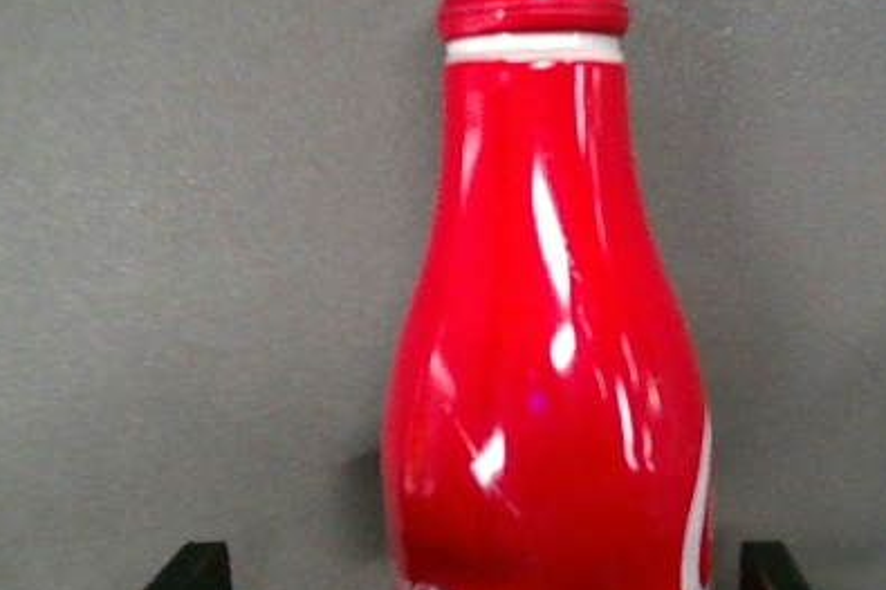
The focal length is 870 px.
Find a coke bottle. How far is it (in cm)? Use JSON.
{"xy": [548, 418], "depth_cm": 11.5}
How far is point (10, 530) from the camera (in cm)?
17.0
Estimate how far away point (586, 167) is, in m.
0.121
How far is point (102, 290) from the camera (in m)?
0.163
